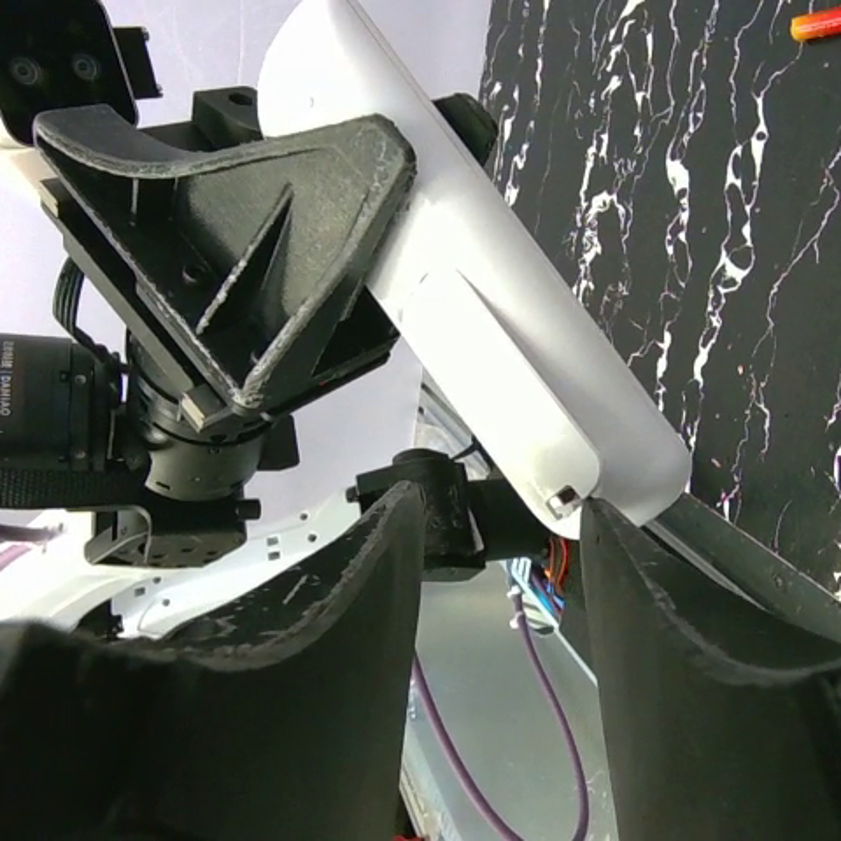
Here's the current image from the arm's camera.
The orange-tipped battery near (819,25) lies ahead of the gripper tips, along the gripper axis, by 0.259 m.
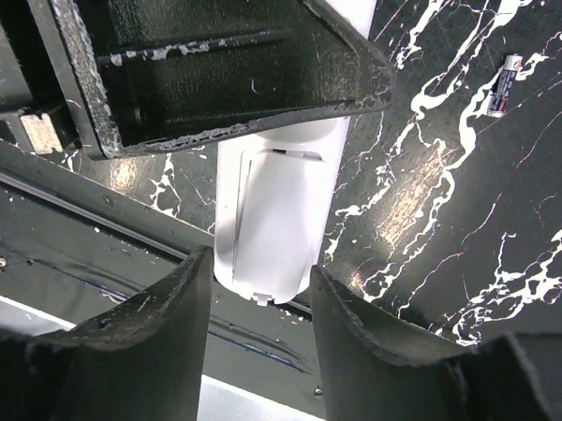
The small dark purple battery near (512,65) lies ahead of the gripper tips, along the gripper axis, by 0.171 m.
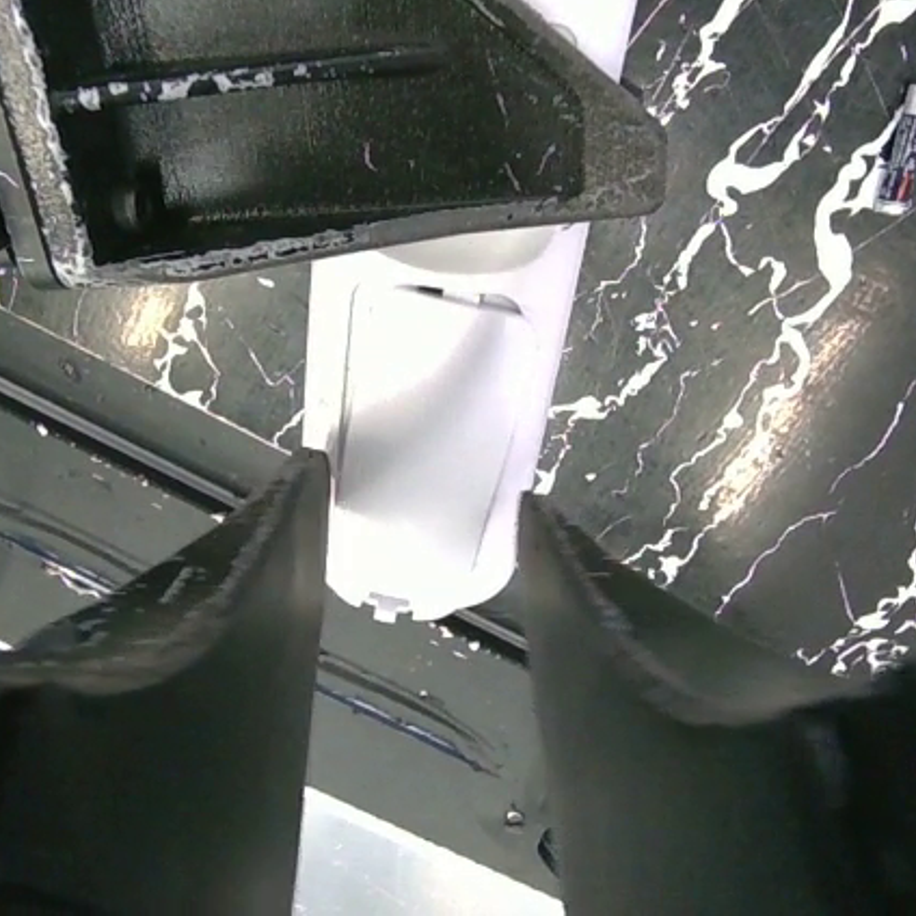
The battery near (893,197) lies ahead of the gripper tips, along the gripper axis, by 0.160 m.
